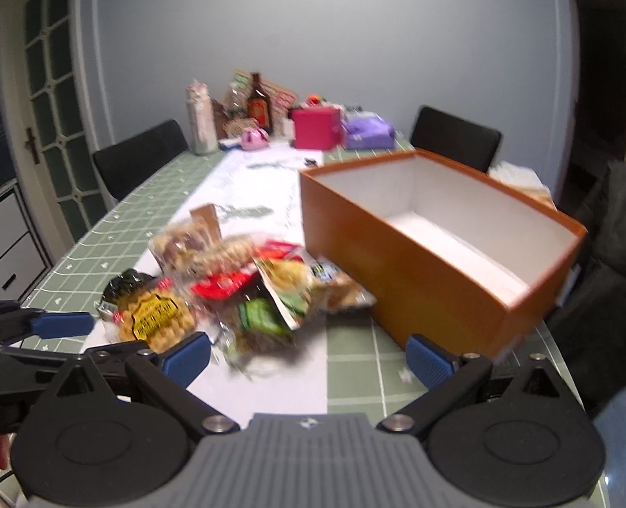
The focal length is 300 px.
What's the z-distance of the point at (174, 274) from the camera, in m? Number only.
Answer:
0.367
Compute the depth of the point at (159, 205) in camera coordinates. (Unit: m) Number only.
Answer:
0.615
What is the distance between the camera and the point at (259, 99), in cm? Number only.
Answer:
103.9
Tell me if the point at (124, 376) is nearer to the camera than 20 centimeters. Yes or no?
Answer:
yes
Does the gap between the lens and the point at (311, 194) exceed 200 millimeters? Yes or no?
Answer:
yes
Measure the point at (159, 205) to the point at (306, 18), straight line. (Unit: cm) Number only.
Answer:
86.9
